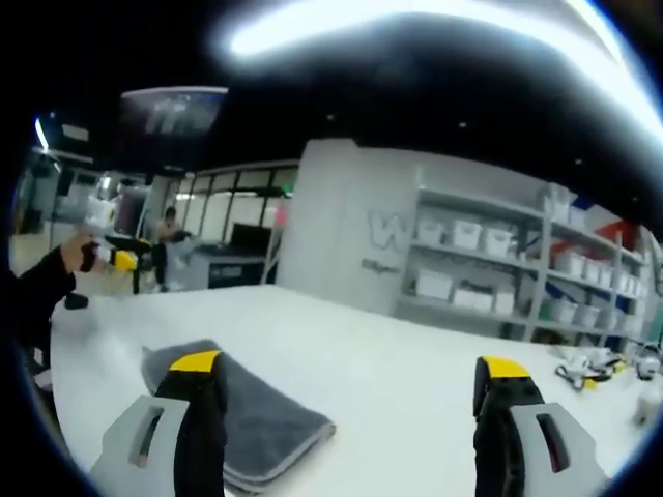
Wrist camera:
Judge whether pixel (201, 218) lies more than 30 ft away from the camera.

no

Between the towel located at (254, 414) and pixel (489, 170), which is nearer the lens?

That would be the towel located at (254, 414).

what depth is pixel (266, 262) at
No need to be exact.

9 ft, roughly.

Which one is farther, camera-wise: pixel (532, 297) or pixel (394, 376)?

Pixel (532, 297), I'd say.

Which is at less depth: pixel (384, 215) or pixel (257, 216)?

That's pixel (384, 215).

